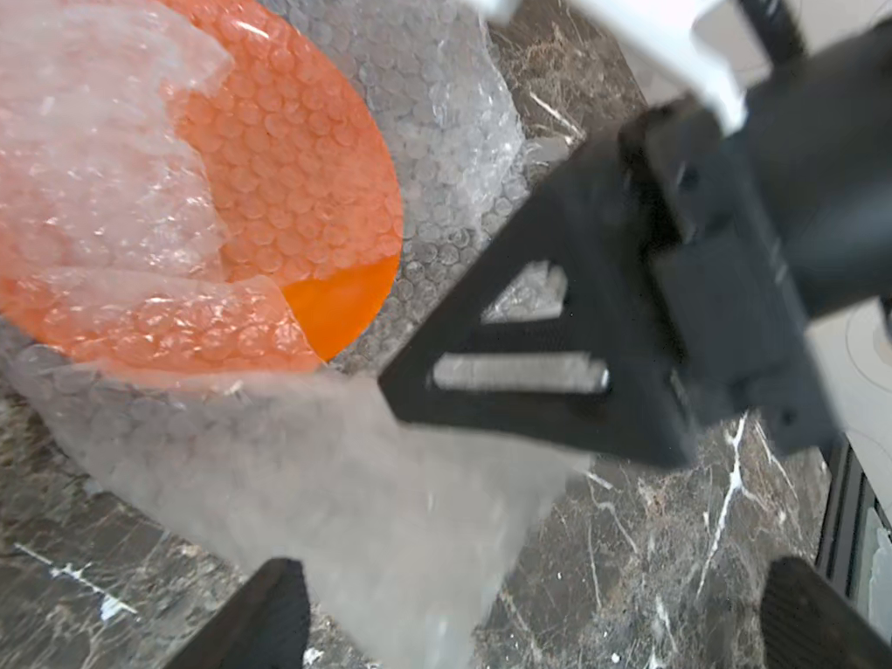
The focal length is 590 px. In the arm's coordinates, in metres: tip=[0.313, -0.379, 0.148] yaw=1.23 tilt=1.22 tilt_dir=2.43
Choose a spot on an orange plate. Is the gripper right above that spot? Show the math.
Orange plate: pixel (289, 143)
Where the gripper would land: (217, 632)
Offset right in the picture ≈ -0.024 m (measured in the arm's xy plane; from this camera angle, the point appears right of the landing spot)
Offset up in the picture ≈ 0.159 m
Picture right, in the arm's axes = (cos(yaw), sin(yaw)) = (cos(1.23), sin(1.23)) = (0.334, 0.942)
Picture up, in the arm's axes = (-sin(yaw), cos(yaw)) = (-0.942, 0.334)
Move = offset right · picture right + offset up · picture up = -0.024 · (0.334, 0.942) + 0.159 · (-0.942, 0.334) = (-0.158, 0.030) m
Goal = tip + move = (0.313, -0.379) + (-0.158, 0.030) = (0.155, -0.349) m
Length of the move = √((-0.158)² + 0.030²) = 0.161 m
Lined up (within 0.02 m)? 0.161 ≥ 0.02, so no
